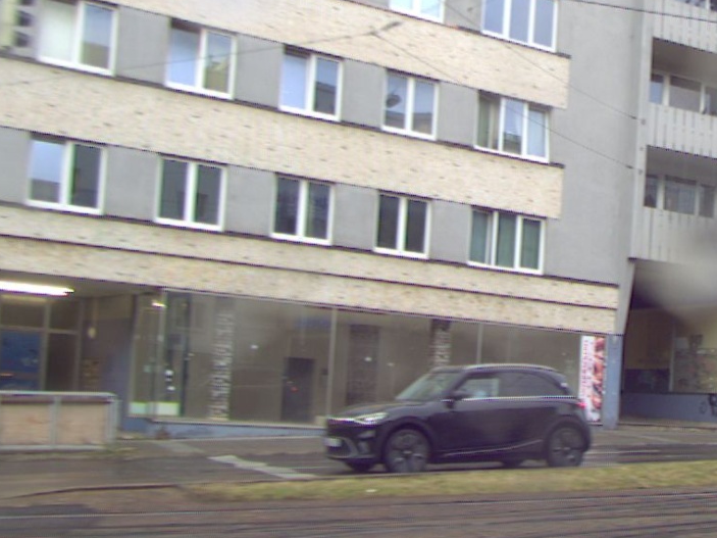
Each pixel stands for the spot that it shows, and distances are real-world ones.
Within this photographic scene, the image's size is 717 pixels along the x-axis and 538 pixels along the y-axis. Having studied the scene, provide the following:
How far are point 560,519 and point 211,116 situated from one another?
15491 mm

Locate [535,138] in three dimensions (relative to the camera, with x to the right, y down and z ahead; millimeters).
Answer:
(4584, -3237, 25731)

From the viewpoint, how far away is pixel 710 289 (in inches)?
1091

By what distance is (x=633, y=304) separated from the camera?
32140 mm

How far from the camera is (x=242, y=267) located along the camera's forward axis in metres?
22.5

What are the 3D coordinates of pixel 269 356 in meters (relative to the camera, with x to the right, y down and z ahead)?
(-2.57, 2.56, 30.88)

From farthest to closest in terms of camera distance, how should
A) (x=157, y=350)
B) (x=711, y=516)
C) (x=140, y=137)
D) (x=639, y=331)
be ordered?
(x=639, y=331), (x=157, y=350), (x=140, y=137), (x=711, y=516)

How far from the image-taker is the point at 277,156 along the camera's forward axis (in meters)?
22.9

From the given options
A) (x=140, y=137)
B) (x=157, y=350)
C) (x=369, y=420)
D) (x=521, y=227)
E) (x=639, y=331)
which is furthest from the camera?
(x=639, y=331)

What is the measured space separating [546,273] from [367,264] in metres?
4.78

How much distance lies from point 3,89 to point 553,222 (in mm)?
12587

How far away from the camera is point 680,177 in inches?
1028

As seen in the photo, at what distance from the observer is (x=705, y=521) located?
839cm

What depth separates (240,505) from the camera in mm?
9602

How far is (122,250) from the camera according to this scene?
2168cm

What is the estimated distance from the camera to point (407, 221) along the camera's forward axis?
78.9 ft

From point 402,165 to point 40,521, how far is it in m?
16.0

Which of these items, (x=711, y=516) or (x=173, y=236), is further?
(x=173, y=236)

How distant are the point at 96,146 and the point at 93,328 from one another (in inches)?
219

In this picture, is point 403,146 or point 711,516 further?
point 403,146

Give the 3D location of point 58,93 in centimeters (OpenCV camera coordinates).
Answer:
(-577, -327, 2137)

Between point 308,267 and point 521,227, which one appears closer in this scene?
point 308,267

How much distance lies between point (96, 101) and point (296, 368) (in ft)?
47.2
